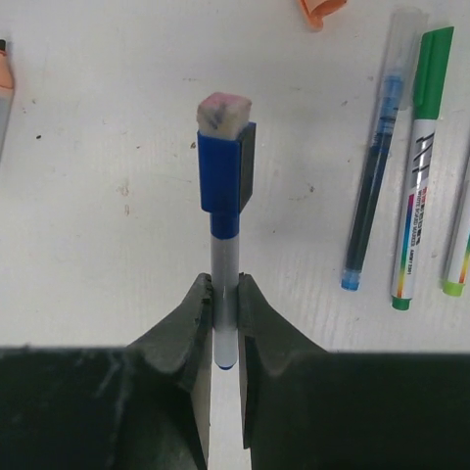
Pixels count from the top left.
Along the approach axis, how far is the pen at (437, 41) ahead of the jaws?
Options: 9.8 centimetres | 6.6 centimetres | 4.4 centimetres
9.8 centimetres

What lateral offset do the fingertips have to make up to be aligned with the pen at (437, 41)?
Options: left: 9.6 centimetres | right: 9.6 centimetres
right: 9.6 centimetres

